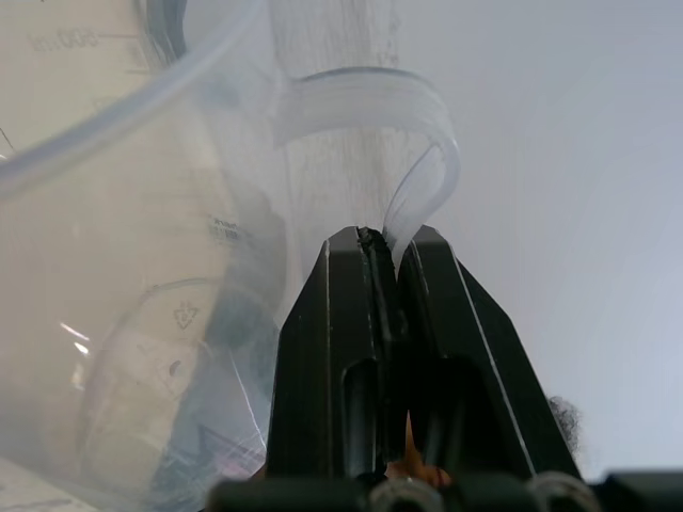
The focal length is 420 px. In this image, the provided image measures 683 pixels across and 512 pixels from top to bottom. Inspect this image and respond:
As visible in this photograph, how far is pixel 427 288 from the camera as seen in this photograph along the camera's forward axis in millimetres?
64

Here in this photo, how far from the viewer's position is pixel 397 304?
0.067 metres

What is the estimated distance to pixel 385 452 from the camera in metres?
0.065

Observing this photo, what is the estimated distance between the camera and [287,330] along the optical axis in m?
0.061

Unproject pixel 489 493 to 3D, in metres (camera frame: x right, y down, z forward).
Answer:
(0.017, 0.028, 0.049)

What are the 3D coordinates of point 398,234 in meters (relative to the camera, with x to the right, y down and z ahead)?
(0.010, -0.003, 0.074)

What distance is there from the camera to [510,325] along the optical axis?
0.062m

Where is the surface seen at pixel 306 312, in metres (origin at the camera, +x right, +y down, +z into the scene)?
(-0.005, 0.009, 0.062)

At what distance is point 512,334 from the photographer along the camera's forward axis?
60 mm

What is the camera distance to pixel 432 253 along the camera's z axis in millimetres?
70

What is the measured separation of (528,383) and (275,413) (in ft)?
0.114

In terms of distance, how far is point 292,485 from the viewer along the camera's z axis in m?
0.047

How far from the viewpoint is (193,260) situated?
0.160 m
